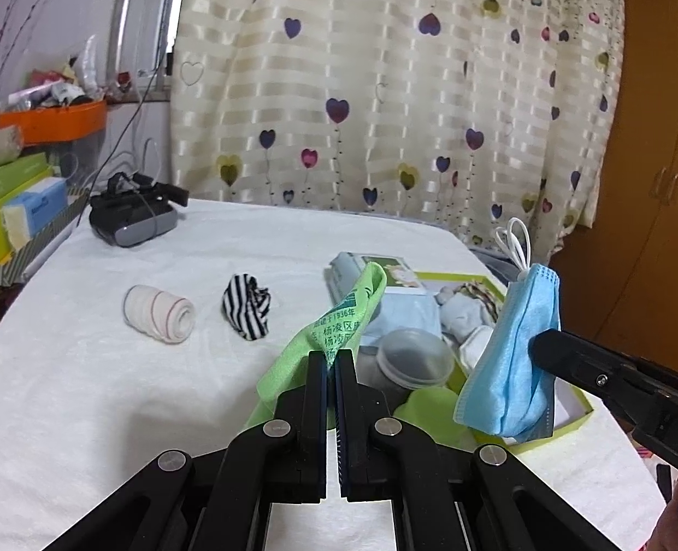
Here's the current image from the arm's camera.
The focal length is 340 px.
the spot at pixel [361, 188] z distance from camera (millimeters) ... 829
closer to viewer the spot at pixel [332, 359] vs the spot at pixel [135, 313] ... spot at pixel [332, 359]
depth reading for the spot at pixel [327, 194] (millimeters) ... 873
deeper object, the spot at pixel [465, 474] vs the spot at pixel [98, 471] ... spot at pixel [98, 471]
the spot at pixel [332, 359] / the spot at pixel [361, 188] distance (millimeters) ... 758
